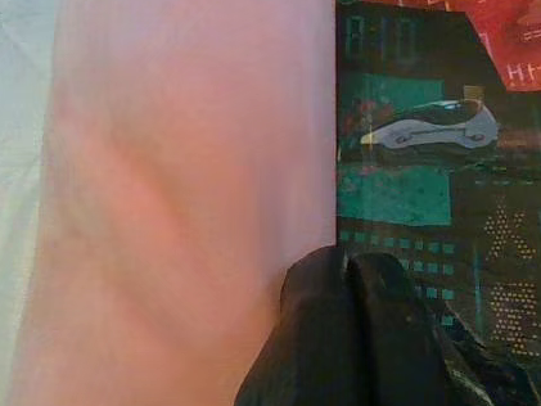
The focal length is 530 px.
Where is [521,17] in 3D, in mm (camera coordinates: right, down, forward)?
(58, -43, 118)

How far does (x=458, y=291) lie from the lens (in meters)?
0.10

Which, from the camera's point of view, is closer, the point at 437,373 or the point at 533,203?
the point at 437,373

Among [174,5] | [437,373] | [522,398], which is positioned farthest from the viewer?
[174,5]

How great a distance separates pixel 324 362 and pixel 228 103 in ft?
0.20

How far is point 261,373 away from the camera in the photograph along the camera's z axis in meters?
0.07

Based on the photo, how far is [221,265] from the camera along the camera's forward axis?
0.09m

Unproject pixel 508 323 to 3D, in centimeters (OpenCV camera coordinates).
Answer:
(4.4, 2.2, 9.2)

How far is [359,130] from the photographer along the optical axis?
11.1 cm

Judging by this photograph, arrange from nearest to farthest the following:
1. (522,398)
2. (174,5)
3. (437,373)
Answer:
(437,373)
(522,398)
(174,5)

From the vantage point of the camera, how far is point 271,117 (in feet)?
0.35

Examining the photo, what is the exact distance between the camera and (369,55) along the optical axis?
0.12m

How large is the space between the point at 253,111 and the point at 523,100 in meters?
0.06

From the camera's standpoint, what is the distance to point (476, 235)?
9.9 centimetres

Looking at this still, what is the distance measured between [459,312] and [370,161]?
3.5 centimetres

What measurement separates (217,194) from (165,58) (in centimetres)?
3.2

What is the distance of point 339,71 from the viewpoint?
0.383ft

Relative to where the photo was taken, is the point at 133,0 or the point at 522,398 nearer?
the point at 522,398

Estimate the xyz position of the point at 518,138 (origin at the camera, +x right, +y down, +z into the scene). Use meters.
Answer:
(0.053, -0.014, 0.109)

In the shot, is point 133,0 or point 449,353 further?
point 133,0

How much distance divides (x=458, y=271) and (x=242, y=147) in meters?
0.05

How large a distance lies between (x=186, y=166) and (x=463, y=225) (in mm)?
55

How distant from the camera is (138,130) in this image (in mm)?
104
